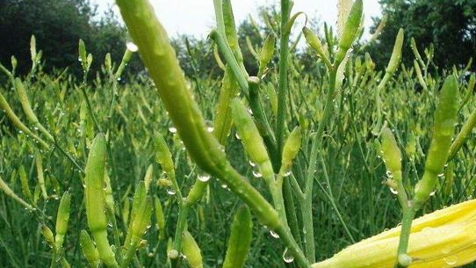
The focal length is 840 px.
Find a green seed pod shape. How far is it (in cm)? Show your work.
Location: (98, 200)
Opposite edges: (95, 137), (107, 265)
Apparent size = √((107 - 95)² + (265 - 137)²) = 129 px
Physical size ≈ 5.6 cm
Distance = focal length · physical size / apparent size = 840 · 5.6 / 129 = 36.5 cm
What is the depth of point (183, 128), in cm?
28.3
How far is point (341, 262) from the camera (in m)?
0.37
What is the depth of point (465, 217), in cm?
37.8
